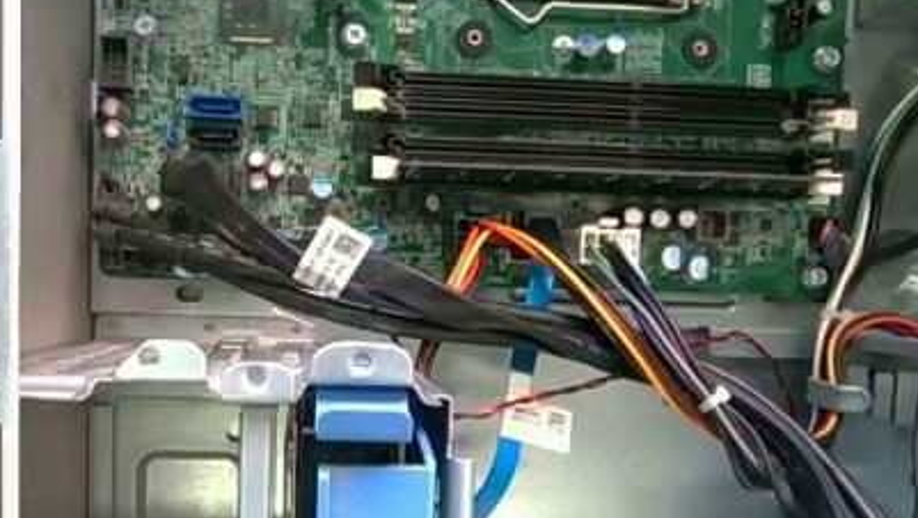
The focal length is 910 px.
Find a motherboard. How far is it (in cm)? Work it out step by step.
Position in the image: (550, 12)
Opposite edges: (100, 38), (844, 44)
Size in pixels = sqrt((844 - 100)**2 + (44 - 38)**2) = 744 px
Real size ~ 24.1 cm
Distance = focal length * real size / size in pixels = 910 * 24.1 / 744 = 29.5 cm
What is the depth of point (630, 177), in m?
0.282
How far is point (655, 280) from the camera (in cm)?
30.0
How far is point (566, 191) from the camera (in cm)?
29.0
